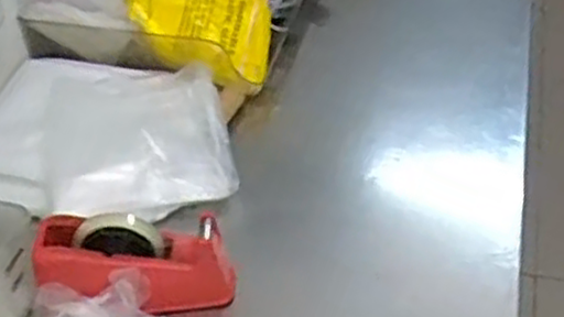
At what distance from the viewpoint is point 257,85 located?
43.45 inches

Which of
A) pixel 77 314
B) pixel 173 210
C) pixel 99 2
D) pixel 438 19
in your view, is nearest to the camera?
pixel 77 314

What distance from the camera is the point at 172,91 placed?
102.6cm

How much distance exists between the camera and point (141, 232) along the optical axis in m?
0.826

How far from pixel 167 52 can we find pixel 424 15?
0.438 meters

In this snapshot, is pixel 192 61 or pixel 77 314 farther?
pixel 192 61

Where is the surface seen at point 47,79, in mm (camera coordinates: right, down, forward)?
(-310, -105, 1092)

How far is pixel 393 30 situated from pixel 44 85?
0.555 m

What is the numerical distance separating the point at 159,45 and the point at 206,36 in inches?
2.57

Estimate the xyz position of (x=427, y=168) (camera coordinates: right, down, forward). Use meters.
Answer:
(0.311, 0.022, 1.734)

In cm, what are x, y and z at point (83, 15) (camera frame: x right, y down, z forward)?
(-26.9, -19.3, 110.8)

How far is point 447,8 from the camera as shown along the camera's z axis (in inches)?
51.33

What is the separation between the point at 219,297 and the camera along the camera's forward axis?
0.856m

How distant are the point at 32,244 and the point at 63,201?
14.2cm

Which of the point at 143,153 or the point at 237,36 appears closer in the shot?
the point at 143,153

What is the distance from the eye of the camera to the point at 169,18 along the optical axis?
1119 millimetres

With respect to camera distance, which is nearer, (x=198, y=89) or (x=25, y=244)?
(x=25, y=244)

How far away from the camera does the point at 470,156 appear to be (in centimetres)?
169.4

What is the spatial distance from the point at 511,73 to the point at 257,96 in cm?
36.1

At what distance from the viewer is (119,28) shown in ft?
3.636

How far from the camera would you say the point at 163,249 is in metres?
0.834

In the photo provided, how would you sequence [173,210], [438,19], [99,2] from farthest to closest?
1. [438,19]
2. [99,2]
3. [173,210]

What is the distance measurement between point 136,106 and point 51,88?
139mm
